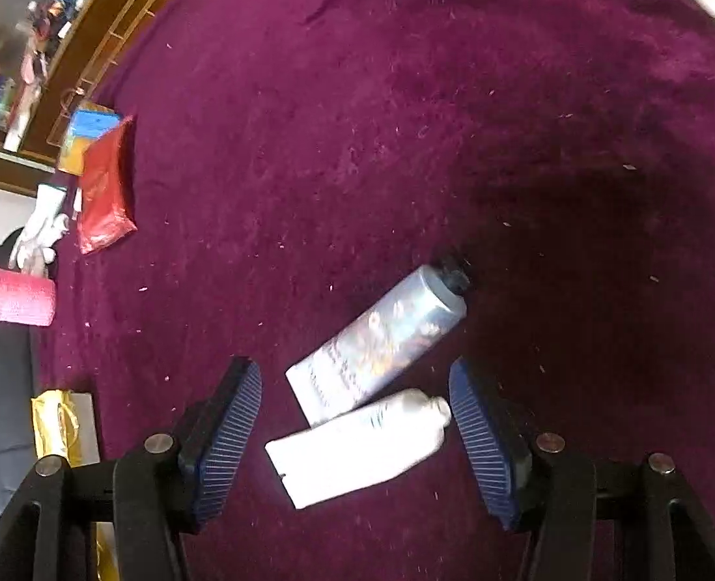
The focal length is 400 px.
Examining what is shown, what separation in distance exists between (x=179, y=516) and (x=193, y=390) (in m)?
0.206

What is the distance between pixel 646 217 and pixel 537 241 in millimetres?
43

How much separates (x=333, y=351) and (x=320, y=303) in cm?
3.8

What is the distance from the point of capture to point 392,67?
0.185 metres

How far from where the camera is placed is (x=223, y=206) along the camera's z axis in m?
0.254

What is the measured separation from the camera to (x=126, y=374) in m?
0.319

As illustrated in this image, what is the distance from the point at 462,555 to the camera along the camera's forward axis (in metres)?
0.137

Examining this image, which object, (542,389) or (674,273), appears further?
(542,389)

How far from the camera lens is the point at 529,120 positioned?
14.2 cm

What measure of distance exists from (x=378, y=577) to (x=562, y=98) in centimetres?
22.8

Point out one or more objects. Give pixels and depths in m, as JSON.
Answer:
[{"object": "white tube", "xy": [365, 452], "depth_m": 0.154}, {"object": "silver tube", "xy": [382, 337], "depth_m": 0.150}]

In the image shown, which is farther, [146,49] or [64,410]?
[146,49]

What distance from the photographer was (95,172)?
14.20 inches

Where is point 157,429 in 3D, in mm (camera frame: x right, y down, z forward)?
(-157, 113, 278)

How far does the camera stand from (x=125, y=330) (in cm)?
32.7

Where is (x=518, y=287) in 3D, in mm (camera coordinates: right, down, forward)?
(59, 0, 140)

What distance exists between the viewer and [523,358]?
136 mm

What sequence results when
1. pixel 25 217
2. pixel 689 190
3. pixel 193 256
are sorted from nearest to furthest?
pixel 689 190 → pixel 193 256 → pixel 25 217
